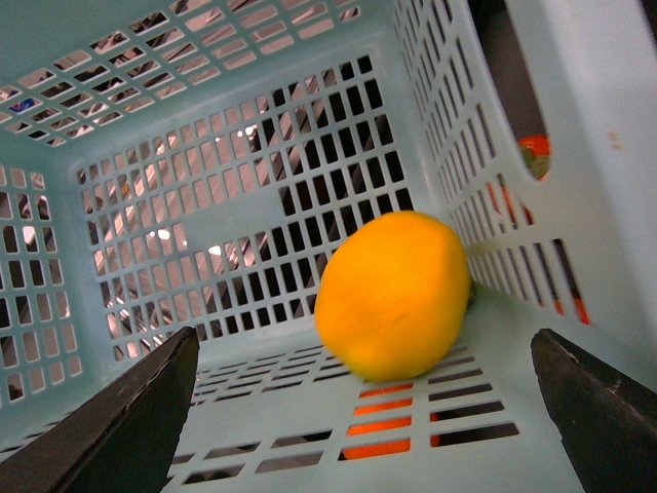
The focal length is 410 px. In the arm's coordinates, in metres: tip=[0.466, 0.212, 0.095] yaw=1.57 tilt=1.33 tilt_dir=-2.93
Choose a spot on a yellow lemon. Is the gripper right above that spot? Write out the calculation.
Yellow lemon: pixel (395, 293)
Going straight down, the gripper lands at: (481, 419)
Offset right in the picture: about -0.020 m
Offset up in the picture: about 0.056 m
Picture right, in the arm's axes = (cos(yaw), sin(yaw)) = (cos(1.57), sin(1.57)) = (0.001, 1.000)
Picture up, in the arm's axes = (-sin(yaw), cos(yaw)) = (-1.000, 0.001)
Move = offset right * picture right + offset up * picture up = -0.020 * (0.001, 1.000) + 0.056 * (-1.000, 0.001) = (-0.056, -0.020) m
New position = tip + move = (0.466, 0.212) + (-0.056, -0.020) = (0.410, 0.192) m
Distance to move = sqrt((-0.056)^2 + (-0.020)^2) = 0.059 m
Lined up (within 0.02 m)? 0.059 >= 0.02, so no
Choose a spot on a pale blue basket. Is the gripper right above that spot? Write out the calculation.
Pale blue basket: pixel (247, 185)
Going straight down, the gripper lands at: (481, 419)
Offset right in the picture: about -0.132 m
Offset up in the picture: about 0.203 m
Picture right, in the arm's axes = (cos(yaw), sin(yaw)) = (cos(1.57), sin(1.57)) = (0.001, 1.000)
Picture up, in the arm's axes = (-sin(yaw), cos(yaw)) = (-1.000, 0.001)
Move = offset right * picture right + offset up * picture up = -0.132 * (0.001, 1.000) + 0.203 * (-1.000, 0.001) = (-0.203, -0.132) m
New position = tip + move = (0.466, 0.212) + (-0.203, -0.132) = (0.263, 0.080) m
Distance to move = sqrt((-0.203)^2 + (-0.132)^2) = 0.242 m
Lined up (within 0.02 m)? 0.242 >= 0.02, so no
